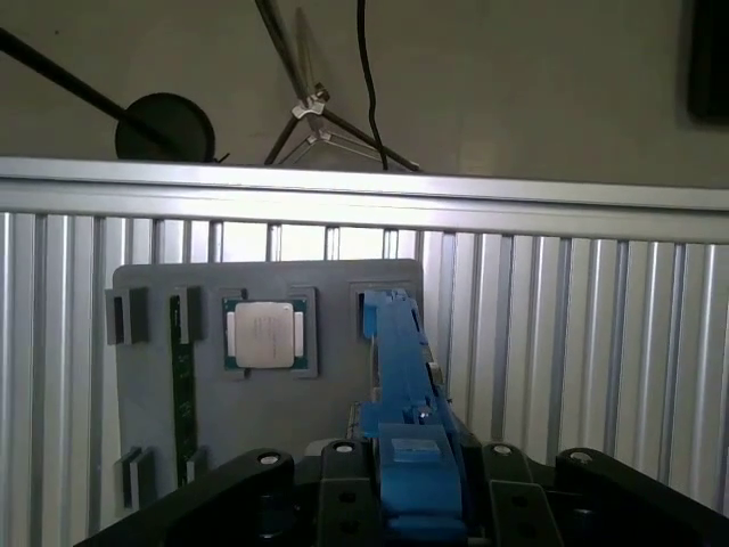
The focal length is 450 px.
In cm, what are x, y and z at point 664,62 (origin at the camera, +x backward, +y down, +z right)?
(-109.5, -53.5, 73.8)

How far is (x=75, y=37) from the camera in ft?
3.49

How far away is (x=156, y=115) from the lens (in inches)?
39.87

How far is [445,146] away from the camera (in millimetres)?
1073

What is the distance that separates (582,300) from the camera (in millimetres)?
314

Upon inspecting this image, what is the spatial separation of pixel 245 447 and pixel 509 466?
0.23 meters

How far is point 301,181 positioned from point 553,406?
23.4cm

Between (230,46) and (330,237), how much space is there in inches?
38.09

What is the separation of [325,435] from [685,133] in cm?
122.5

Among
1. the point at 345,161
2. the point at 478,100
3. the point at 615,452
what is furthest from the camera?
the point at 478,100

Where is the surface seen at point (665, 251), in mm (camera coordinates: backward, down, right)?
(-316, -20, 213)

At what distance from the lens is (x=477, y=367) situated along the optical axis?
31.2 centimetres

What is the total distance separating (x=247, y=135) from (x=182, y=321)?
2.897 ft

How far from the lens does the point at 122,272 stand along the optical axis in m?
0.30

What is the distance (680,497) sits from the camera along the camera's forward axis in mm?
94

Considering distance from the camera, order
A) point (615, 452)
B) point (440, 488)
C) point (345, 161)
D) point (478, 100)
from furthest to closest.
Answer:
point (478, 100) > point (345, 161) > point (615, 452) > point (440, 488)

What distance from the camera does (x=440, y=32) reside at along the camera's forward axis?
107.8cm

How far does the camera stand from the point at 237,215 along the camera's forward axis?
1.006ft

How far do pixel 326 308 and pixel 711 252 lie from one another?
275mm

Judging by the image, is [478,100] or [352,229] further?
[478,100]

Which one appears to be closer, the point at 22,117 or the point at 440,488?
the point at 440,488

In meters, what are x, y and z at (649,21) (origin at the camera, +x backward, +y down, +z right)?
(-1.096, -0.636, 0.702)

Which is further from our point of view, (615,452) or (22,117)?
(22,117)
